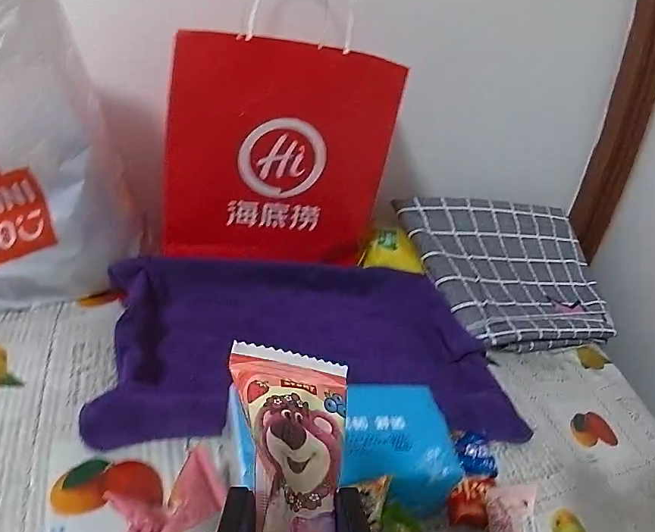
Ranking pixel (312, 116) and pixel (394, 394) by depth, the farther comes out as pixel (312, 116).
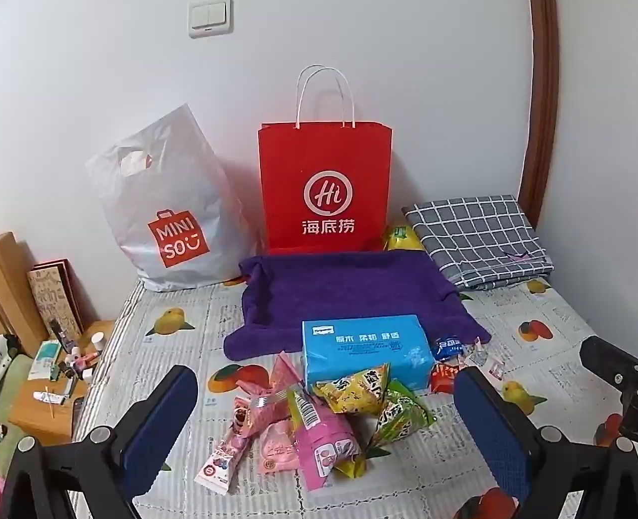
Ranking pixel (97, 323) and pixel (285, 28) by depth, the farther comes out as pixel (97, 323).
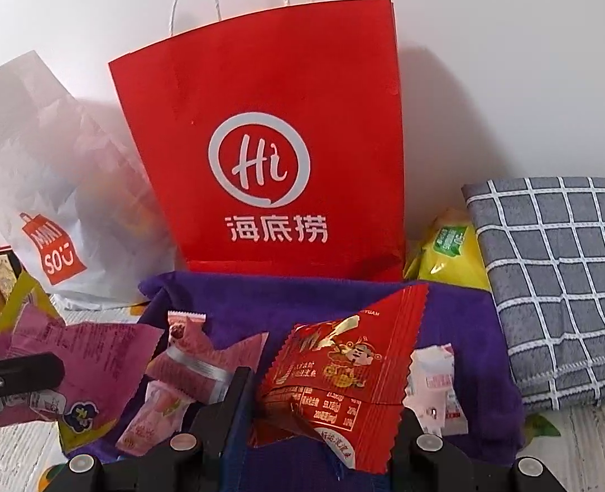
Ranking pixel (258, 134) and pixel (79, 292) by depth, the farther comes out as pixel (79, 292).
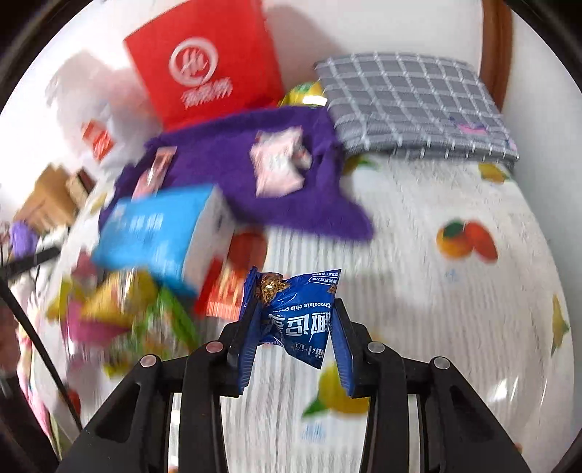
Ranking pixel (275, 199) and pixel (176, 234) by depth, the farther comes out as pixel (275, 199).
